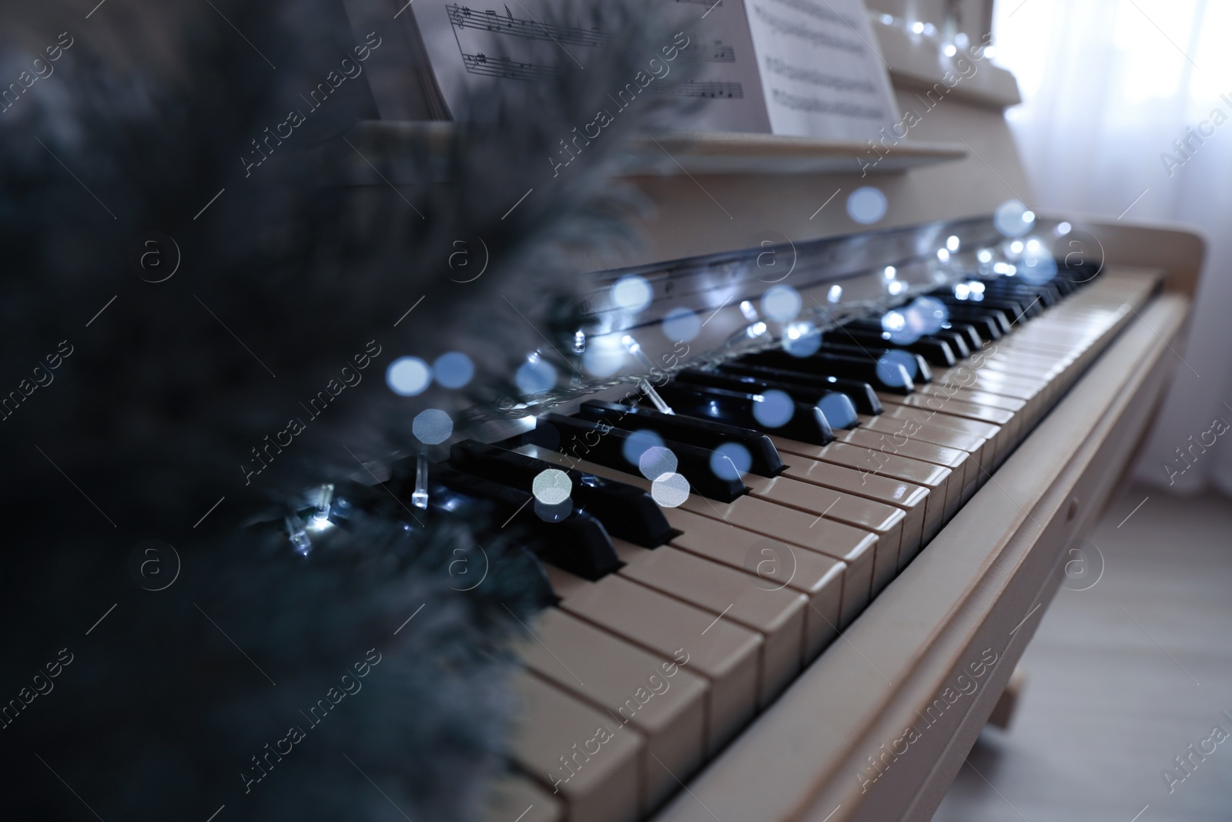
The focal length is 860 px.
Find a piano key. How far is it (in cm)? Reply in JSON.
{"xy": [782, 530], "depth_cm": 28.0}
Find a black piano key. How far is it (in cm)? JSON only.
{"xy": [613, 454], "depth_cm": 32.2}
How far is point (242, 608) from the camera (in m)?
0.128
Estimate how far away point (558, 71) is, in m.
0.123
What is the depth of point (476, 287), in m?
0.123
